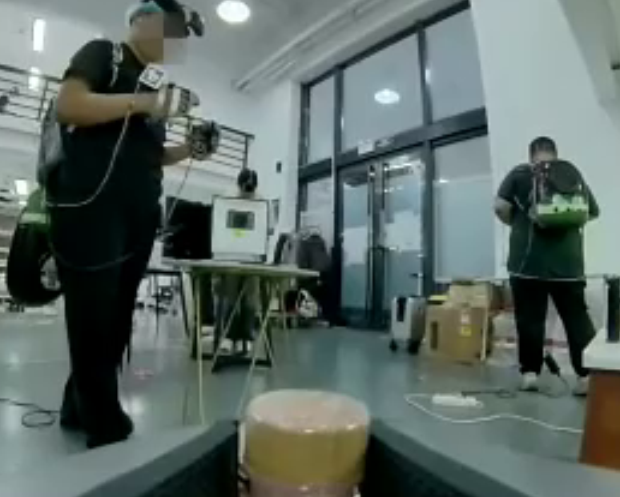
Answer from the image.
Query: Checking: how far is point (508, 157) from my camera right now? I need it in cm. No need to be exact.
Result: 333
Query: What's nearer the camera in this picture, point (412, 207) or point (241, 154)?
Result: point (412, 207)
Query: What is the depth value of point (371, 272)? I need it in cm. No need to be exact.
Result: 505
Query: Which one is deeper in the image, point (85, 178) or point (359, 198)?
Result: point (359, 198)
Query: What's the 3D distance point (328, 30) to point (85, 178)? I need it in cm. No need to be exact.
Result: 545
